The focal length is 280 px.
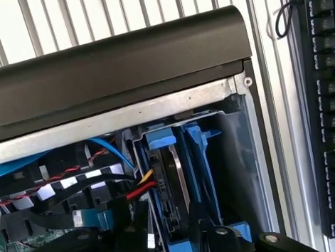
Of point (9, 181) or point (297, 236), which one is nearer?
point (9, 181)

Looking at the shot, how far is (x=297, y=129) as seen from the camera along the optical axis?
36.2 centimetres

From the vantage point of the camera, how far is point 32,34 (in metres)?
0.299

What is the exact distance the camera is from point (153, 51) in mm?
148

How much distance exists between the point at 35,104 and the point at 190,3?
242 mm

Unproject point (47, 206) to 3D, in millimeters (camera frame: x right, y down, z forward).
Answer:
(-100, 68, 226)

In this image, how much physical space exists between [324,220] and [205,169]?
0.250 metres

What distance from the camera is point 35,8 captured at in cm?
29.7

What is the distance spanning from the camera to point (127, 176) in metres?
0.231

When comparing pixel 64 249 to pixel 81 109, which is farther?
pixel 81 109

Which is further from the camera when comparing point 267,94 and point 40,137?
point 267,94

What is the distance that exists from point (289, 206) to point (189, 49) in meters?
0.302

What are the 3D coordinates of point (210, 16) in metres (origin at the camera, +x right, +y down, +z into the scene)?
(0.023, -0.060, 0.156)

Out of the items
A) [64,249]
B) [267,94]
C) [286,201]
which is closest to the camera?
[64,249]

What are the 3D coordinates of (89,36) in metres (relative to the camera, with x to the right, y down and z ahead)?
(-0.088, -0.100, 0.310)

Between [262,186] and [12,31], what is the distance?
29.3 centimetres

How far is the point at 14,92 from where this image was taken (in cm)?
14.0

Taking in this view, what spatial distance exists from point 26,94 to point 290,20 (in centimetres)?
31.3

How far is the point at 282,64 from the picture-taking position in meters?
0.348

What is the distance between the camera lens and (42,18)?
0.299m

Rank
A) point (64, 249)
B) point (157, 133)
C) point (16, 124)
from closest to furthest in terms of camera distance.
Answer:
point (64, 249)
point (16, 124)
point (157, 133)

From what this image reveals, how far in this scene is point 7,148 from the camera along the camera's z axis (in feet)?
0.471

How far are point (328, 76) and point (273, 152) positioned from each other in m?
0.107
